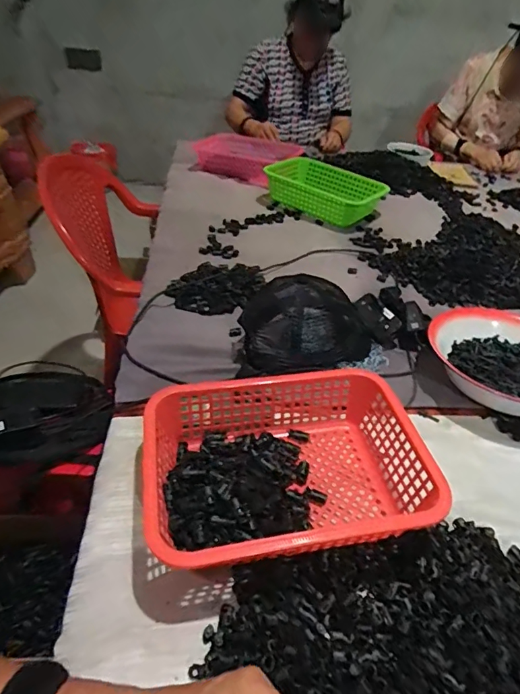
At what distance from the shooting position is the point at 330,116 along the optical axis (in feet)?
5.710

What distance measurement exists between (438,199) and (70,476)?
1.191 metres

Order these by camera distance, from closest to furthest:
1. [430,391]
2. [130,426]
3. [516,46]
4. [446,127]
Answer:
1. [130,426]
2. [430,391]
3. [516,46]
4. [446,127]

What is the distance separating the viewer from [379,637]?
41.3cm

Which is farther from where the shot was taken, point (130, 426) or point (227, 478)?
point (130, 426)

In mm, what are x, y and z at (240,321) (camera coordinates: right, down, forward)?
(-30, -40, 710)

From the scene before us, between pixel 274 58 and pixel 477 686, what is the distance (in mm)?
1880

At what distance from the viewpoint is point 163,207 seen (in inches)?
44.04

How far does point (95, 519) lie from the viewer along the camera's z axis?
1.584ft

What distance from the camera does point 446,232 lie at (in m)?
1.137

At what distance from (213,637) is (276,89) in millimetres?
1782

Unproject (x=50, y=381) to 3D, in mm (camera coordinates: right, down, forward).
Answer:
(-401, 66, 873)

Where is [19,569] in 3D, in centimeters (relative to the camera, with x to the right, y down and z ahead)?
(-43.0, 39.7, 81.5)

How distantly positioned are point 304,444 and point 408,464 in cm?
13.3

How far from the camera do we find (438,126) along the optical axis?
1.803 m

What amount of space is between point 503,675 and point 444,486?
15.5cm

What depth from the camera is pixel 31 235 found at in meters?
1.492

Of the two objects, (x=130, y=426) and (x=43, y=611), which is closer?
(x=130, y=426)

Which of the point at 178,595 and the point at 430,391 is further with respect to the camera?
the point at 430,391

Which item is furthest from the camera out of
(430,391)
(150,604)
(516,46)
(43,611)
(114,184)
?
(516,46)

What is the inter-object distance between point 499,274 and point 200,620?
837mm

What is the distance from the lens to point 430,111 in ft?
6.051

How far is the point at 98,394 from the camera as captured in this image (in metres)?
0.871
